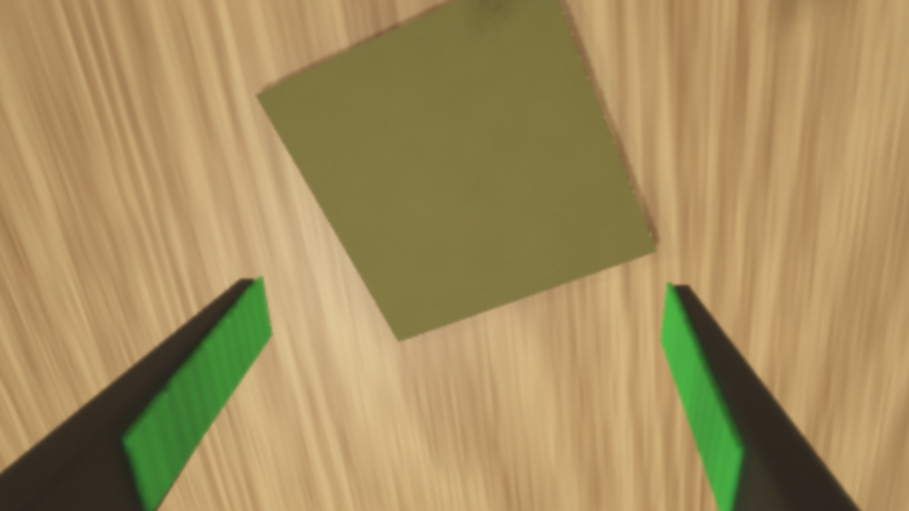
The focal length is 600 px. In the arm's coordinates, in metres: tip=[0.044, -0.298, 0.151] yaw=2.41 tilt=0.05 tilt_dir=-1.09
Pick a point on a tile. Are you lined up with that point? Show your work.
Tile: at (463, 158)
Spot straight below the gripper: (505, 164)
Gap right in the image ≈ -0.013 m
Gap up in the image ≈ 0.001 m
Image right, in the arm's axes = (cos(yaw), sin(yaw)) = (cos(2.41), sin(2.41)) = (-0.744, 0.668)
Image up, in the arm's axes = (-sin(yaw), cos(yaw)) = (-0.668, -0.744)
Move = gap right × image right + gap up × image up = -0.013 × (-0.744, 0.668) + 0.001 × (-0.668, -0.744) = (0.009, -0.009) m
New position = tip + move = (0.044, -0.298) + (0.009, -0.009) = (0.053, -0.307) m
Distance to move = √(0.009² + (-0.009)²) = 0.013 m
Lined up (within 0.02 m)? 0.013 < 0.02, so yes
